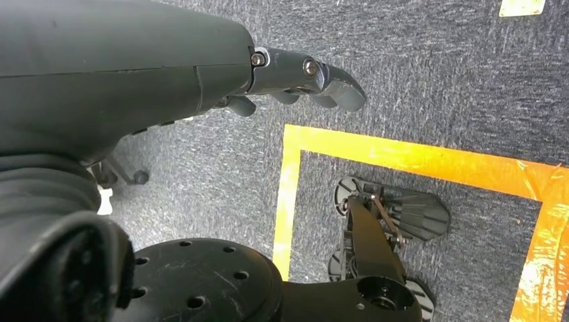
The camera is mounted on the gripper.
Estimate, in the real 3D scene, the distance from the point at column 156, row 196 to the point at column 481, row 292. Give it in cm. Best guess: 106.9 centimetres.
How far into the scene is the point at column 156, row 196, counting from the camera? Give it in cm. The point at column 156, row 196 sits about 113.8 centimetres away.
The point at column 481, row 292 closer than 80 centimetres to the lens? yes
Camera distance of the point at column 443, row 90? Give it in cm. Maybe 52.0 centimetres.
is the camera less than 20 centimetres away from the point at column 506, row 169 no
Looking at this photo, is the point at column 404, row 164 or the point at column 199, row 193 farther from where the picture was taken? That would be the point at column 199, row 193.
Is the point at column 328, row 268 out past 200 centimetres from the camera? no
